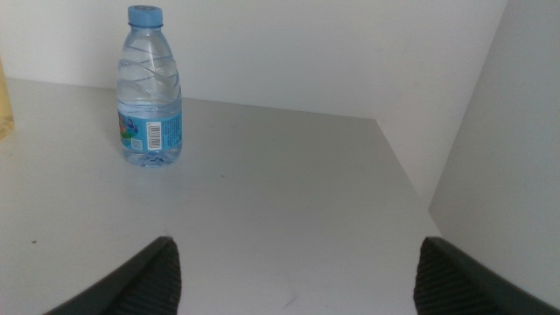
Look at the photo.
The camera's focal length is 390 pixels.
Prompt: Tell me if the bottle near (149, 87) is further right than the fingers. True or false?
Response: false

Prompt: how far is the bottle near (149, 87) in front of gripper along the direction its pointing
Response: The approach-axis offset between the TCP and the bottle near (149, 87) is 303 millimetres.

